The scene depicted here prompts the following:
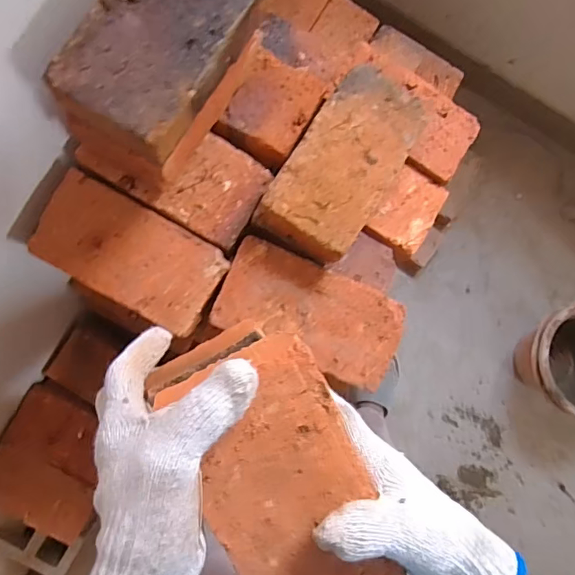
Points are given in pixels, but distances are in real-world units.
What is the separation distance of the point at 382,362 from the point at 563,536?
0.987m

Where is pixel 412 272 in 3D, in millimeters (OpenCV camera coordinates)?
(296, -37, 1164)

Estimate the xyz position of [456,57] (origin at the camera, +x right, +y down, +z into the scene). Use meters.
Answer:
(0.405, -0.551, 1.177)

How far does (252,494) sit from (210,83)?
314mm

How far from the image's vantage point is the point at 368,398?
1052 millimetres

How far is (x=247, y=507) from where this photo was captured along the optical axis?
292 mm

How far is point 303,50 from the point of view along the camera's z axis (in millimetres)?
645

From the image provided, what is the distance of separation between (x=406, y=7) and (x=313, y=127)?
33.97 inches

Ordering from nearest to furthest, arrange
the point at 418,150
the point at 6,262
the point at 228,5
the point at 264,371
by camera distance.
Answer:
the point at 264,371 < the point at 228,5 < the point at 6,262 < the point at 418,150

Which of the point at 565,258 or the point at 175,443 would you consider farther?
the point at 565,258

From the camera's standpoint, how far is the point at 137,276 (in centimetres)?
49.8

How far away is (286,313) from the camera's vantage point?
50.7cm

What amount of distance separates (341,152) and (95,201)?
0.254 metres

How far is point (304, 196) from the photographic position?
478 mm

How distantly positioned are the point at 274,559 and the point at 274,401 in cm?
10.2

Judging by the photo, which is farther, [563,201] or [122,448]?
[563,201]

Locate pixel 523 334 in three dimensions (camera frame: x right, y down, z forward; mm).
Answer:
(576, 115, 1198)

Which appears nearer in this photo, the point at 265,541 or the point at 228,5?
the point at 265,541

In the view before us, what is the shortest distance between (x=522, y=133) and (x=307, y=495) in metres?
1.165

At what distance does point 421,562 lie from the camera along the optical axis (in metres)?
0.291

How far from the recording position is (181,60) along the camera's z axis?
376mm

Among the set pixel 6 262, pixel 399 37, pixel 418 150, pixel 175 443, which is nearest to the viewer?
pixel 175 443

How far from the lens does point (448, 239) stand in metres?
1.179
